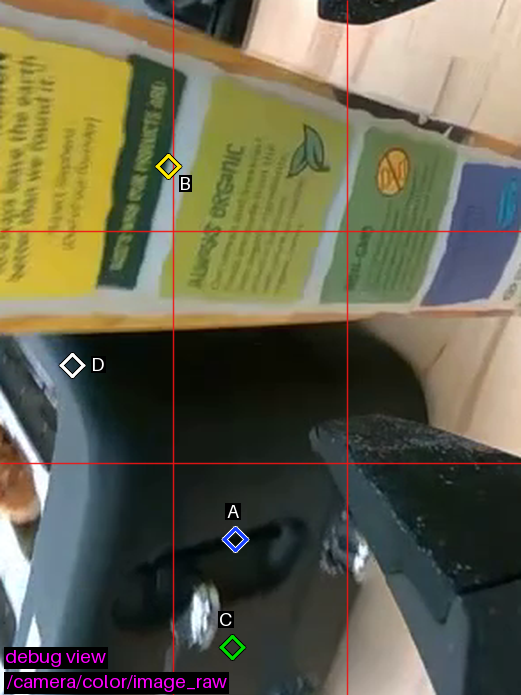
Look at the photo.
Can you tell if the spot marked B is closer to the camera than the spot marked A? Yes.
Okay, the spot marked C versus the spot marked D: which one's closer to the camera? The spot marked D.
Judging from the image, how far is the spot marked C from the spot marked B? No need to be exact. 21 cm.
